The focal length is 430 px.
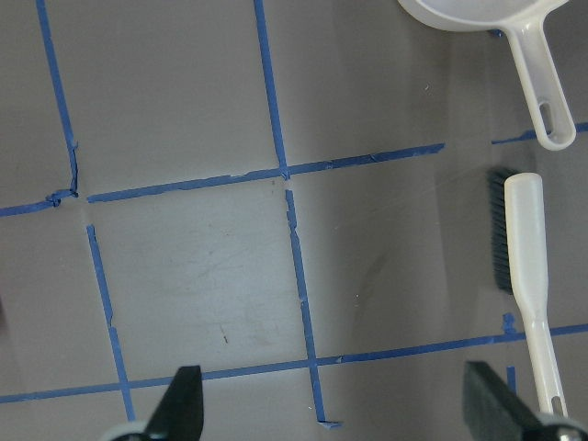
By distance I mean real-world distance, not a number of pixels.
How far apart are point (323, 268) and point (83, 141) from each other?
31.2cm

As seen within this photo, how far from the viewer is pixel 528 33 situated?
16.89 inches

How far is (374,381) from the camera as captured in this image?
0.53 m

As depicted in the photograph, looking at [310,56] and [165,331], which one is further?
[165,331]

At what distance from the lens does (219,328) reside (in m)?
0.52

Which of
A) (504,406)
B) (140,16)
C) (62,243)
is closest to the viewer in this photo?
(504,406)

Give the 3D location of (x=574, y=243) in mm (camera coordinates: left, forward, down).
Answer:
(-315, 495, 25)

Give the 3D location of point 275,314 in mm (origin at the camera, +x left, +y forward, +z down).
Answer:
(31, 520, 113)

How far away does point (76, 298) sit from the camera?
523 millimetres

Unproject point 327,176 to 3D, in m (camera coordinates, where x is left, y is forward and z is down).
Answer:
(-0.030, 0.491, -0.050)

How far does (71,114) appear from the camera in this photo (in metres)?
0.48

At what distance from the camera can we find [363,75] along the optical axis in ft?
1.54

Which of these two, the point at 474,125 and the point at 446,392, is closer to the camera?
the point at 474,125

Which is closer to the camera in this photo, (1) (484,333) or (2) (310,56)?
(2) (310,56)

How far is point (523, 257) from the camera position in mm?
454

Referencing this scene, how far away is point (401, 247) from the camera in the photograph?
50.3 centimetres

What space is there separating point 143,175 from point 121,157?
0.03 metres

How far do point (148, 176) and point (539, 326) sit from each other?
1.535 ft

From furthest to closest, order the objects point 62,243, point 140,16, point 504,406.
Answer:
point 62,243 > point 140,16 > point 504,406

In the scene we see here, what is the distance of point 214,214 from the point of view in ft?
1.64

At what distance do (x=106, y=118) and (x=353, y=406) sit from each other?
45.1 centimetres

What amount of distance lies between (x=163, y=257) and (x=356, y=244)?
0.23 m

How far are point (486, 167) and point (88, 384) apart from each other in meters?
0.55
